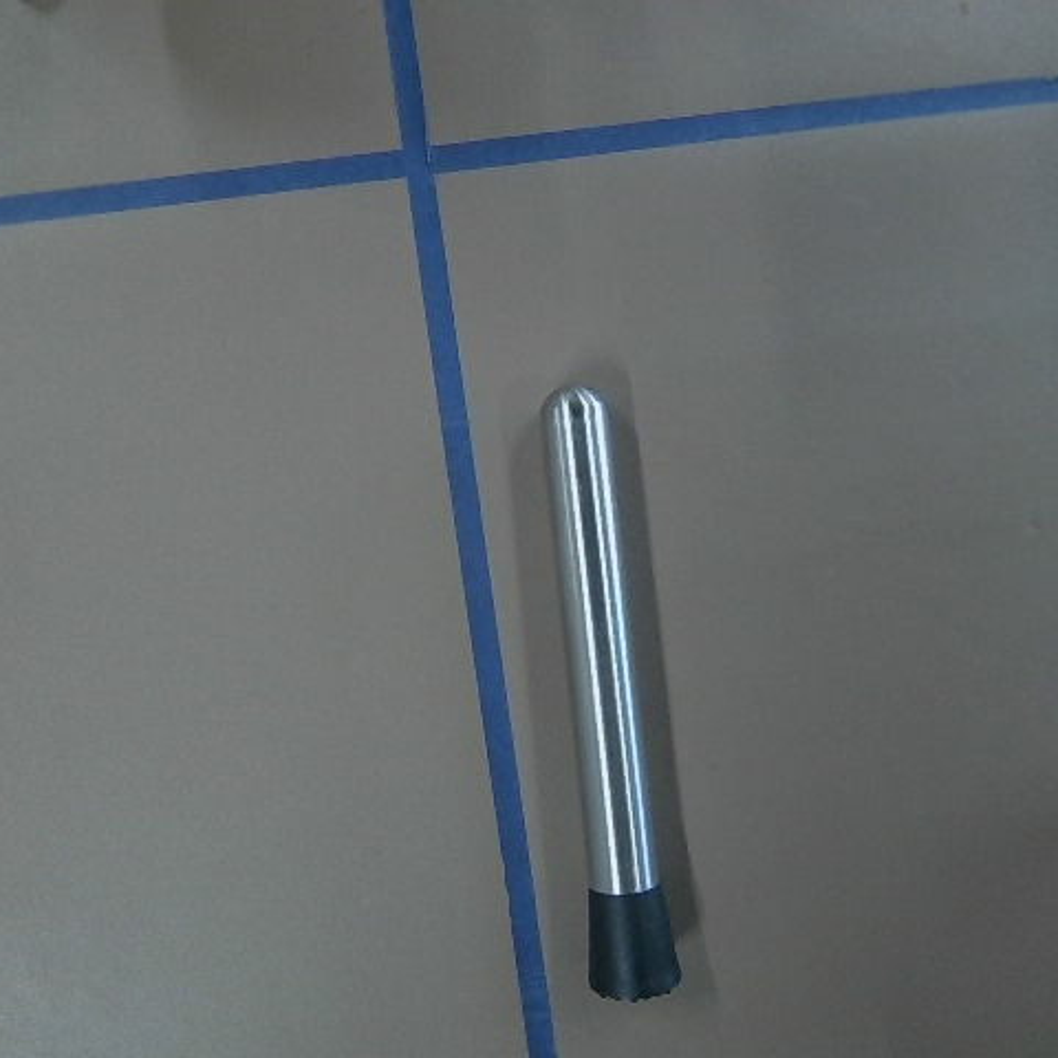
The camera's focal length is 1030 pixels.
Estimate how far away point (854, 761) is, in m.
0.375
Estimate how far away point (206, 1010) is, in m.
0.362
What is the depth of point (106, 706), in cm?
35.9
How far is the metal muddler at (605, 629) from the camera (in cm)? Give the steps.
Physical span ≈ 21.0 cm
Opposite edges: (586, 388), (636, 998)
Span in the image = √((636 - 586)² + (998 - 388)²) = 612 px
Depth = focal length · physical span / span in the image = 1030 · 21.0 / 612 = 35.3 cm
